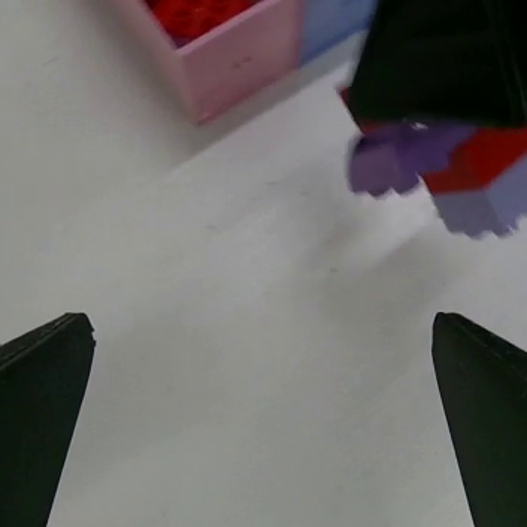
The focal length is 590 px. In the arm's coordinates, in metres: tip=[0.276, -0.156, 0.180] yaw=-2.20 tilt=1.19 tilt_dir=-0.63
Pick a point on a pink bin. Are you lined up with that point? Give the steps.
Pink bin: pixel (251, 51)
Where the gripper would land if lowered straight down: (268, 387)
Offset right in the picture: about -0.009 m
Offset up in the picture: about 0.174 m
Picture right, in the arm's axes = (cos(yaw), sin(yaw)) = (cos(-2.20), sin(-2.20)) = (-0.589, -0.808)
Picture up, in the arm's axes = (-sin(yaw), cos(yaw)) = (0.808, -0.589)
Move = offset right * picture right + offset up * picture up = -0.009 * (-0.589, -0.808) + 0.174 * (0.808, -0.589) = (0.146, -0.095) m
New position = tip + move = (0.276, -0.156) + (0.146, -0.095) = (0.422, -0.251) m
Distance to move = sqrt(0.146^2 + (-0.095)^2) = 0.174 m
Lined up (within 0.02 m)? 0.174 >= 0.02, so no
